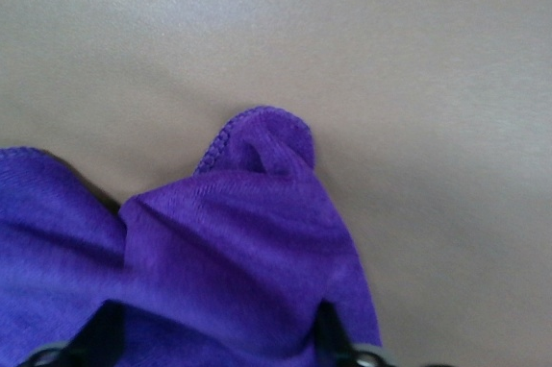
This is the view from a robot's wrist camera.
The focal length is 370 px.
(1) Estimate how far the purple cloth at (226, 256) sits to the left or right of the gripper tips. Answer in cm. Just the number. Positive means left.
Solution: -0.3
